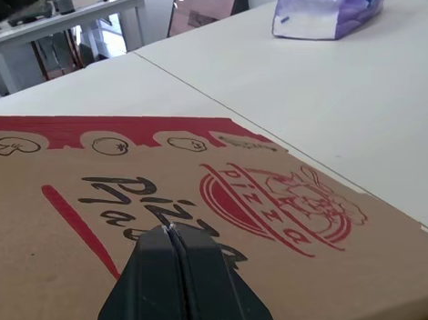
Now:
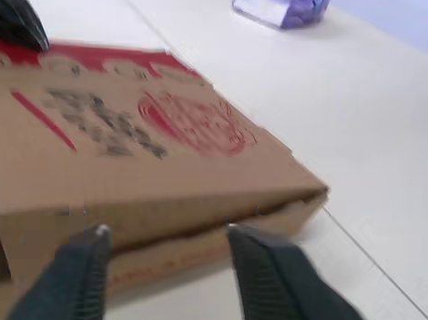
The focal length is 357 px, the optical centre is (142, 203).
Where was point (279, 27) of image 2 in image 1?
[333, 39]
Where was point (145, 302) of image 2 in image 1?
out of view
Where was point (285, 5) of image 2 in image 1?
[333, 14]
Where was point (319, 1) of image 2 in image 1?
out of view
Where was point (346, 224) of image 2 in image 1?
out of view
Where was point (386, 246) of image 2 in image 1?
out of view
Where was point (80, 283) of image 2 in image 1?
on the gripper
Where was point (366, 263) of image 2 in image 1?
out of view
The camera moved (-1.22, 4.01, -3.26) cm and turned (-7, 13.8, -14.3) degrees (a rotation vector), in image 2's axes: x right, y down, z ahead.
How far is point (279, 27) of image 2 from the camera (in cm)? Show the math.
Match in image 1: (333, 39)
Lens distortion: small
Without the rotation = (333, 39) rotated by (7, -13.8, 14.3) degrees = (278, 45)
Parallax in y = 45 - 27 = 18 px
Pixels from centre = 45 - 203 = -158 px
Depth = (focal length * move down - pixels from centre * move ahead) / parallax = (357 * 4.01 - (-158) * (-3.26)) / 18 = (1431.57 - 515.08) / 18 = 916.49 / 18 = 50.9 cm
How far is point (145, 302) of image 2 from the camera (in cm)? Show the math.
Match in image 1: out of view, so can't triangulate
Depth by eye ≈ 17.6 cm
